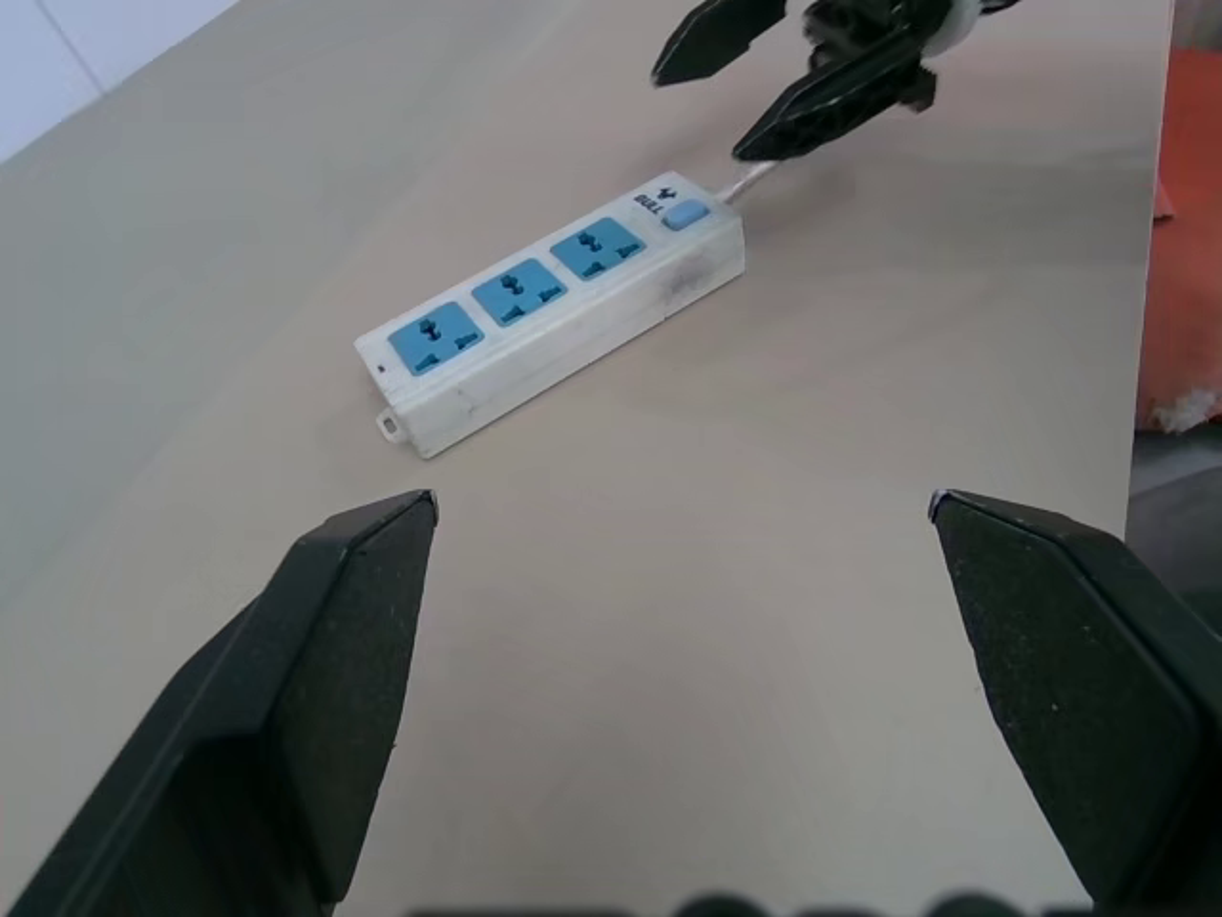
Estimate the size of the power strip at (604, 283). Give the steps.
Physical span: about 17.2 cm
Opposite edges: (389, 400), (735, 213)
Apparent span = sqrt((735 - 389)^2 + (400 - 213)^2) = 393 px
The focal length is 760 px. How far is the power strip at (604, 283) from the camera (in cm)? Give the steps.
Distance from the camera = focal length * physical span / apparent span = 760 * 17.2 / 393 = 33.3 cm
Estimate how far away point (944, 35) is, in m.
0.290
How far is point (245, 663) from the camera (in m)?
0.062
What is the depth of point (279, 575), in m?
0.071
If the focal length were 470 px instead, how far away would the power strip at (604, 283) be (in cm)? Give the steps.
Distance from the camera = focal length * physical span / apparent span = 470 * 17.2 / 393 = 20.6 cm
